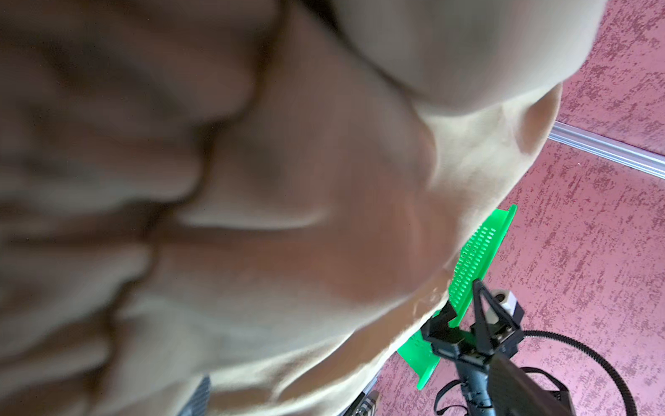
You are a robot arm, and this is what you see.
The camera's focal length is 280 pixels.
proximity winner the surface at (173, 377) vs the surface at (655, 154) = surface at (173, 377)
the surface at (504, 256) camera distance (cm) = 73.5
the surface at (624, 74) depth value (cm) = 46.2
